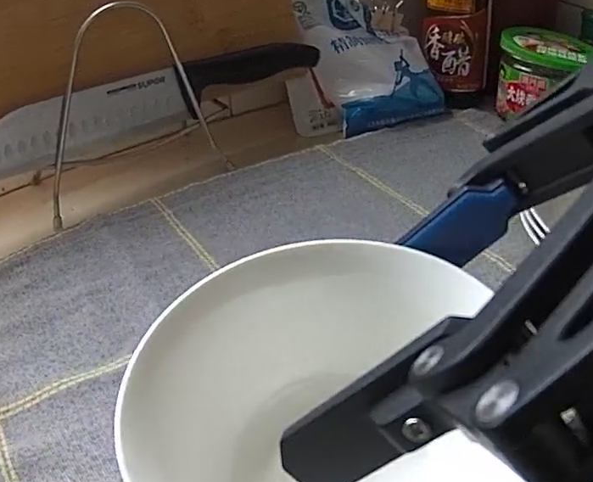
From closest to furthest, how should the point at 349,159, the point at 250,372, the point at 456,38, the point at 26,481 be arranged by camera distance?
the point at 250,372 < the point at 26,481 < the point at 349,159 < the point at 456,38

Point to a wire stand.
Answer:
[69,91]

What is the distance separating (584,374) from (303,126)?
510 mm

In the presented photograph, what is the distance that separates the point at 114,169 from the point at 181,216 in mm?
115

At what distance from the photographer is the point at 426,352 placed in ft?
0.339

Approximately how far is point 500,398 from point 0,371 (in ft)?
1.015

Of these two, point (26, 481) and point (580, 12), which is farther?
point (580, 12)

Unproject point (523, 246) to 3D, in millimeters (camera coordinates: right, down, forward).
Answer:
(147, 1, 395)

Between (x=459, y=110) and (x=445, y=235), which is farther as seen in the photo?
(x=459, y=110)

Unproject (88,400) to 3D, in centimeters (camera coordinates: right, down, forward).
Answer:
(-10.4, 7.7, 29.7)

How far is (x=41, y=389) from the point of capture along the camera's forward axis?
0.304 metres

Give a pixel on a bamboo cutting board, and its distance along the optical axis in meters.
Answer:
(57, 26), 0.428 meters

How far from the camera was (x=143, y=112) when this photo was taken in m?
0.469

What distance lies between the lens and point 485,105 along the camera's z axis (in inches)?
24.10

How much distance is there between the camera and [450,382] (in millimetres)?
97

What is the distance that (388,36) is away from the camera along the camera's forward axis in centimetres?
58.1

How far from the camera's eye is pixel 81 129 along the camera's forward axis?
44.5cm

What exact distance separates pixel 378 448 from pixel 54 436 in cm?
21.2

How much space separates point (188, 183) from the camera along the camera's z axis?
1.612 ft
